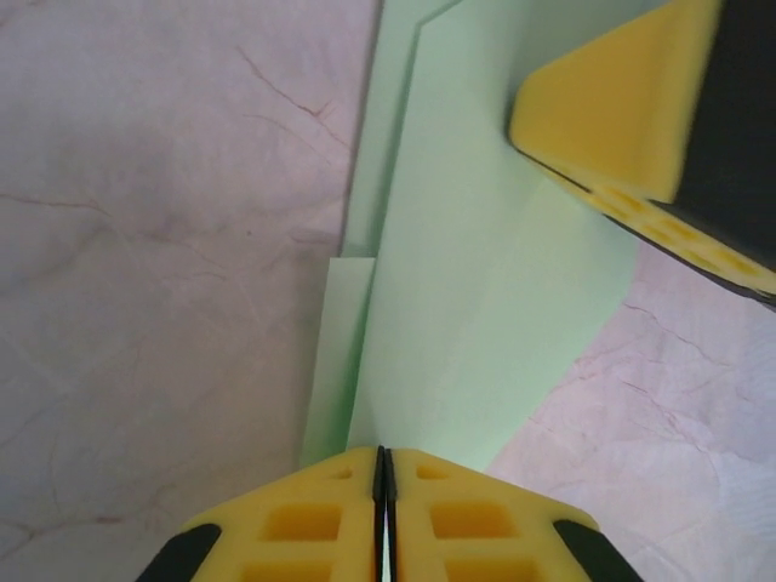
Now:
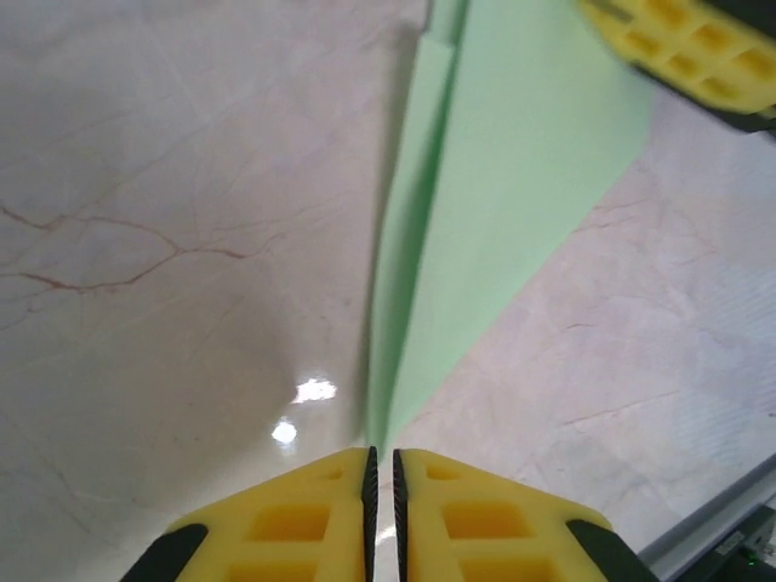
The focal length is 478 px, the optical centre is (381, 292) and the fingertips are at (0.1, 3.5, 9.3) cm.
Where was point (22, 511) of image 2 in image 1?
out of view
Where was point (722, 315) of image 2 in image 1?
[747, 431]
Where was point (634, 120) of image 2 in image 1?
[618, 261]
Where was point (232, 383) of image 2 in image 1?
out of view
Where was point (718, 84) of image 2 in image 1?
[701, 258]
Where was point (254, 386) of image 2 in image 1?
out of view
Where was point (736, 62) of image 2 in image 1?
[713, 253]
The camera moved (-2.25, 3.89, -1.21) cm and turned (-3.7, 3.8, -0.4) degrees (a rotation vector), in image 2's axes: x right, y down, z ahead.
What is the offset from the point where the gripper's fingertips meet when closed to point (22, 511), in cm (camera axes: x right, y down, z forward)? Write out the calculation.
Match in image 1: out of view, so can't triangulate
Estimated depth ≈ 7.6 cm
Right of the camera = (x - centre x) * depth / focal length = (22 - 381) * 7.6 / 478 = -5.7 cm
Down from the camera = (y - centre y) * depth / focal length = (511 - 292) * 7.6 / 478 = 3.5 cm
Offset = (right, down, depth) - fingertips = (-5.7, 3.5, 7.6) - (0.1, 3.5, 9.3) = (-5.8, 0.0, -1.7) cm
If I closed now, would that point be between the fingertips? no
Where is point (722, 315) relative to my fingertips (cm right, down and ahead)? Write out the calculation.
Match in image 1: (747, 431)
Lens distortion: small
Without the rotation = (747, 431) rotated by (3.7, -3.8, 0.4) degrees = (693, 395)
Disparity in y = 395 - 315 = 80 px
Pixels from centre = 395 - 292 = 103 px
Depth = (focal length * move down - pixels from centre * move ahead) / disparity = (478 * 3.89 - 103 * (-1.21)) / 80 = (1859.42 - (-124.63)) / 80 = 1984.05 / 80 = 24.8 cm
Right of the camera ≈ 17.9 cm
Down from the camera ≈ 1.2 cm
Offset = (right, down, depth) - fingertips = (17.9, 1.2, 24.8) - (0.1, 3.5, 9.3) = (17.8, -2.3, 15.5) cm
If I closed now, would that point be between the fingertips? no
